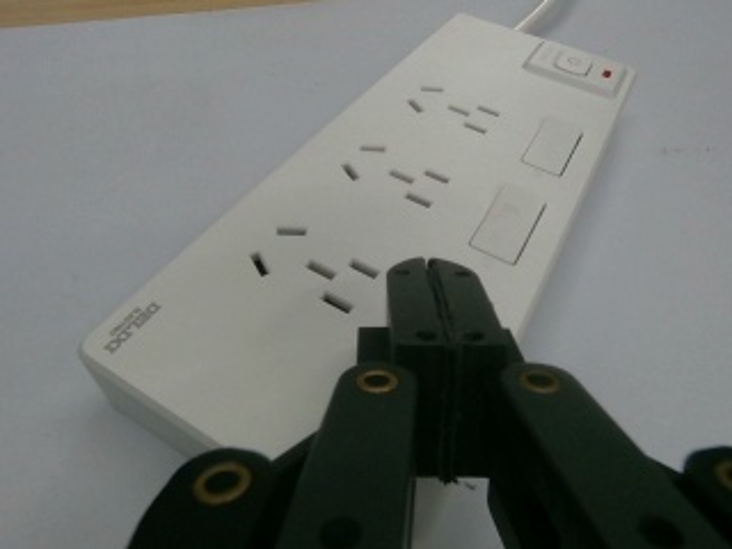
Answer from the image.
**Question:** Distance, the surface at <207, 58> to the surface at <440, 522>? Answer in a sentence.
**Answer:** As the crow flies, the surface at <207, 58> to the surface at <440, 522> is 22.5 cm.

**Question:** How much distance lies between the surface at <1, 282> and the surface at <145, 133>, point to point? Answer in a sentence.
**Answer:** Measured in 3D, the distance from the surface at <1, 282> to the surface at <145, 133> is 7.9 cm.

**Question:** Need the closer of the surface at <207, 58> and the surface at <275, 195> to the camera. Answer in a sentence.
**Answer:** Of the surface at <207, 58> and the surface at <275, 195>, the one in front from the camera's view is the surface at <275, 195>.

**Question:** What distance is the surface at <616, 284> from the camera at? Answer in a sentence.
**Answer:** Along the camera's viewing axis, the surface at <616, 284> is 16.4 cm out.

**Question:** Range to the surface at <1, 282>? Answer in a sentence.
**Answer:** The surface at <1, 282> appears at a camera distance of 15.2 cm.

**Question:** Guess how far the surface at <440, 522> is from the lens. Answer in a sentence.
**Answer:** The camera is separated from the surface at <440, 522> by 10.3 cm.

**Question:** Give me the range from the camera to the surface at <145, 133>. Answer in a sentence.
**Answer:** As far as I can tell, the surface at <145, 133> is 20.0 cm from the camera.

